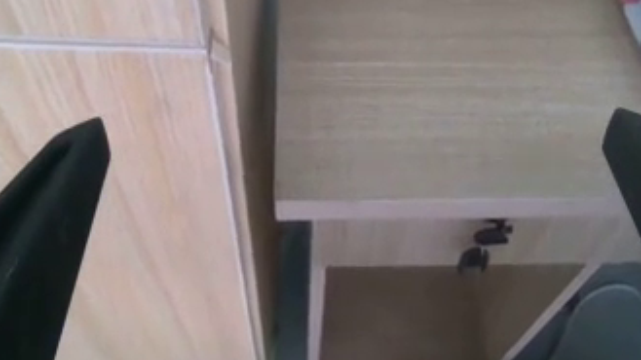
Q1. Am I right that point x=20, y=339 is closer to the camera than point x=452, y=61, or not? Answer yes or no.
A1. yes

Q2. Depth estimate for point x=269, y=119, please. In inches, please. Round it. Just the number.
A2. 23

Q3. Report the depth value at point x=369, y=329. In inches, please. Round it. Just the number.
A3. 41

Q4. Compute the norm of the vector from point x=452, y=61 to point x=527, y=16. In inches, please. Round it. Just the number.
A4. 4

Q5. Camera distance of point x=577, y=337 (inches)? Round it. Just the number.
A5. 46

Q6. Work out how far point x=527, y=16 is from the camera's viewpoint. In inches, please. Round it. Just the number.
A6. 23

